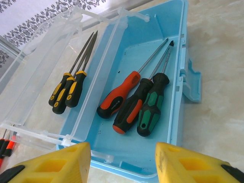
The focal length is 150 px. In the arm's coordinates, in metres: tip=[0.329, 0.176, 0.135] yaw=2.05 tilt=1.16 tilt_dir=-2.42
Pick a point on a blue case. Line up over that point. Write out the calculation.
Blue case: at (143, 47)
Going straight down, the gripper lands at: (171, 175)
Offset right in the image ≈ -0.010 m
Offset up in the image ≈ 0.244 m
Image right, in the arm's axes = (cos(yaw), sin(yaw)) = (cos(2.05), sin(2.05)) = (-0.461, 0.887)
Image up, in the arm's axes = (-sin(yaw), cos(yaw)) = (-0.887, -0.461)
Move = offset right × image right + offset up × image up = -0.010 × (-0.461, 0.887) + 0.244 × (-0.887, -0.461) = (-0.212, -0.121) m
Goal = tip + move = (0.329, 0.176) + (-0.212, -0.121) = (0.117, 0.055) m
Length of the move = √((-0.212)² + (-0.121)²) = 0.244 m
Lined up to begin with (within 0.02 m)? 0.244 ≥ 0.02, so no
